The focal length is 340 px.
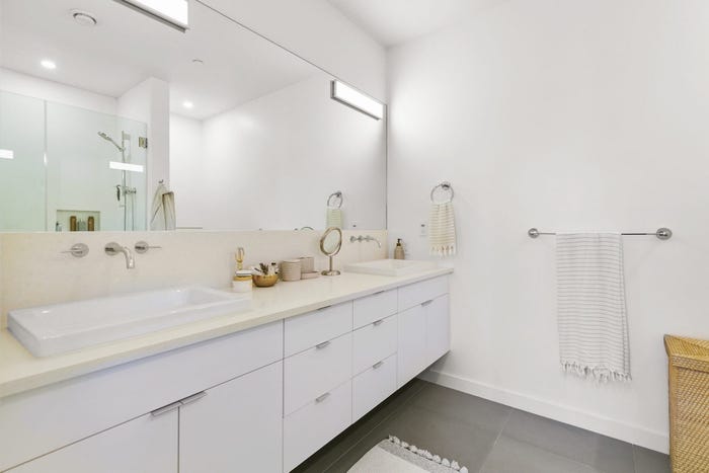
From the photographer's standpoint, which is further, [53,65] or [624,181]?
[624,181]

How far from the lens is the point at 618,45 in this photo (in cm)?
183

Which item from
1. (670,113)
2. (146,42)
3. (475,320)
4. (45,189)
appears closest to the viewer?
(45,189)

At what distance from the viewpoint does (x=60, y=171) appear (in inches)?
45.5

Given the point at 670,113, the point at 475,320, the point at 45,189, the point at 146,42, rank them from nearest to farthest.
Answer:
the point at 45,189
the point at 146,42
the point at 670,113
the point at 475,320

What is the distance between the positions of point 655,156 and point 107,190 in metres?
2.56

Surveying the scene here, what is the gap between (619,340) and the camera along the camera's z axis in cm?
181

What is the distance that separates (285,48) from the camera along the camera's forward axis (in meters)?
1.93

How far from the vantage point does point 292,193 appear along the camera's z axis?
2047 mm

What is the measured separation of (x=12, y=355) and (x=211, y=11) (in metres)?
1.56

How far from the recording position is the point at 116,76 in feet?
4.19

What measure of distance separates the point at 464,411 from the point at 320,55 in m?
2.45

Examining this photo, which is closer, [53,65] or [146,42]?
[53,65]

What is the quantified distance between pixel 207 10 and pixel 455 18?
167cm

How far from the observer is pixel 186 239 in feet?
4.92

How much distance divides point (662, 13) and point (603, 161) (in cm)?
77

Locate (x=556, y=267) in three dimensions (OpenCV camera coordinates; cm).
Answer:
(120, 19, 200)

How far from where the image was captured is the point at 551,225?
6.70 feet

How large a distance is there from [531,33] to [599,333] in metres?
1.84

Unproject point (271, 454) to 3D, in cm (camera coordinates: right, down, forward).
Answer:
(-30, 78, 120)

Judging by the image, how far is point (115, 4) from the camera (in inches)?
51.0

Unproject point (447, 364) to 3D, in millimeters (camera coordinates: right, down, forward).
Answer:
(682, 939, 2469)
